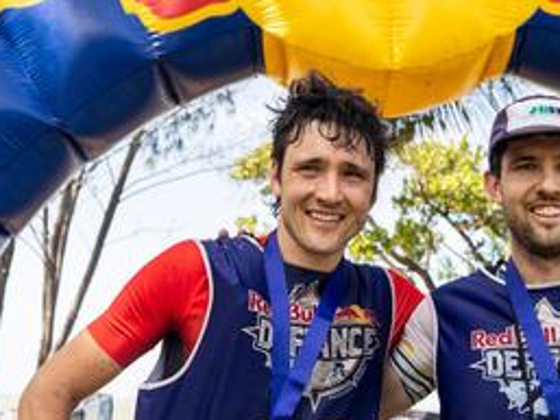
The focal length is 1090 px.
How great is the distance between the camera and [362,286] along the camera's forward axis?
2850 mm

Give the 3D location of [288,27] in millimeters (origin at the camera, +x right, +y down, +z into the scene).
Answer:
(30, -580, 3480)

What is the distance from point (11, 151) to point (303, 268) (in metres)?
1.15

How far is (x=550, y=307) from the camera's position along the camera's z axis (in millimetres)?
2712

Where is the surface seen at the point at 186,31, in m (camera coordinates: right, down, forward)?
(-0.30, -0.57, 3.51)

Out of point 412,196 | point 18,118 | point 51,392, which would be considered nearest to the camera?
point 51,392

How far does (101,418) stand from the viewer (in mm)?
14650

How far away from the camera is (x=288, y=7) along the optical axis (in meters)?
3.48

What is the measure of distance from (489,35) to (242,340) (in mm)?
1401

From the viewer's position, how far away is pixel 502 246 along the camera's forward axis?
19574 mm

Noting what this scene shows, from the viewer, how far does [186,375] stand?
269cm

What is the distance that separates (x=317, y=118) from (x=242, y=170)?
519 inches

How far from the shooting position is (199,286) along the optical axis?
2.72 meters

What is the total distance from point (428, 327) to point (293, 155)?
59 centimetres

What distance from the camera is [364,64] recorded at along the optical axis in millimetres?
3468

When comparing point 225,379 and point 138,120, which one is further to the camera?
point 138,120

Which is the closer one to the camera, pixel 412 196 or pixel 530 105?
pixel 530 105

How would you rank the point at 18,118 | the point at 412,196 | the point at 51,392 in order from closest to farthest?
the point at 51,392
the point at 18,118
the point at 412,196

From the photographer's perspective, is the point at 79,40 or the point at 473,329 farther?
the point at 79,40

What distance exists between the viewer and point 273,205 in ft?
9.82

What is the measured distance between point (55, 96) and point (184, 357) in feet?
3.60

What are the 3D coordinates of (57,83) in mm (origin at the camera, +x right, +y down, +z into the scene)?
(-685, -390, 3436)

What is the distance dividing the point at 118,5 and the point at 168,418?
143cm
